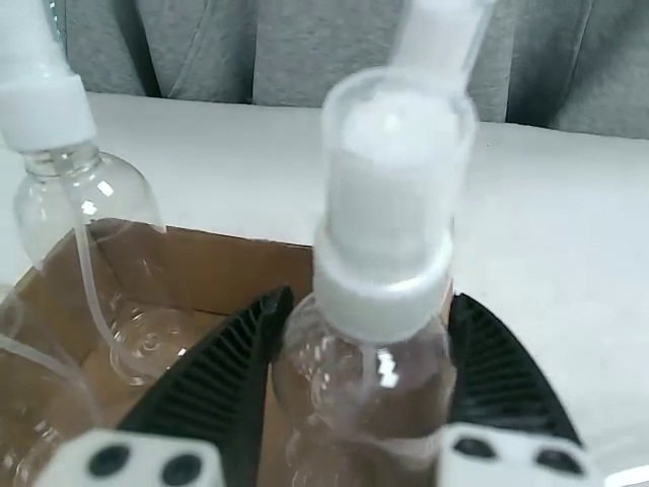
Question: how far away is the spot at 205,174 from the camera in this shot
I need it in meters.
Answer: approximately 0.342m

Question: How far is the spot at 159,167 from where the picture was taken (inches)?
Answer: approximately 13.7in

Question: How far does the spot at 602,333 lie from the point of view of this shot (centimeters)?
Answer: approximately 24.2cm

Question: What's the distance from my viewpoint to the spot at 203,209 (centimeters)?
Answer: approximately 31.4cm

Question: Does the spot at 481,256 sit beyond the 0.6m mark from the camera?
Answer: nope

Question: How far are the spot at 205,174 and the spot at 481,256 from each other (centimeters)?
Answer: approximately 20.5cm

